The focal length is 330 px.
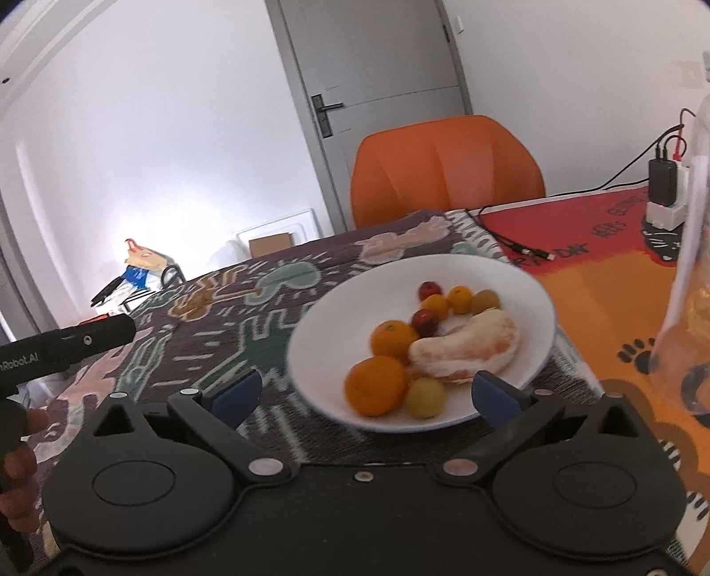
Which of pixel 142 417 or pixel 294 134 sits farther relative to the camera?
pixel 294 134

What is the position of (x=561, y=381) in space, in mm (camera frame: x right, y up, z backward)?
(124, -56, -177)

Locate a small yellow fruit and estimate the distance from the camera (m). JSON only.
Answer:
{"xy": [426, 398], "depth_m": 0.191}

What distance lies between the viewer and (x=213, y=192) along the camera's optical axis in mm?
1647

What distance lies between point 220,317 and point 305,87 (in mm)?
1466

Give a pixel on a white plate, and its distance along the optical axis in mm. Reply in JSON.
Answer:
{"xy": [524, 284], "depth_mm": 248}

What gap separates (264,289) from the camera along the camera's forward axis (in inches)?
17.86

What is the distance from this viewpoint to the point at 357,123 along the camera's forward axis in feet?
4.992

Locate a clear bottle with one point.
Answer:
[688,275]

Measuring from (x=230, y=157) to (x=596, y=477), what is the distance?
6.101 feet

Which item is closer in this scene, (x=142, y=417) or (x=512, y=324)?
(x=142, y=417)

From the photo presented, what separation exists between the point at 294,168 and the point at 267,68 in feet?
1.895

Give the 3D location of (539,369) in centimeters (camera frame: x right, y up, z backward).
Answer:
(9.9, -4.4, -16.6)

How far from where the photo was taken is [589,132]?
27.20 inches

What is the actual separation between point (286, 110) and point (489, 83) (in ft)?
3.257

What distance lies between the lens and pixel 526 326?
0.722ft

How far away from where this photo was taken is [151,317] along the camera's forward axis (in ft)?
1.607

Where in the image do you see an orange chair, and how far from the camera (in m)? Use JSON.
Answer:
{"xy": [448, 164], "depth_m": 0.764}

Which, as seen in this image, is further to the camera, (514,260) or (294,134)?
(294,134)

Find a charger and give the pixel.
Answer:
[664,195]

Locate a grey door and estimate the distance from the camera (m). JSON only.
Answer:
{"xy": [377, 89], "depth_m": 1.438}

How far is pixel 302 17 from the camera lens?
4.007 feet

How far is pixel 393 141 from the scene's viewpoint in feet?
2.467
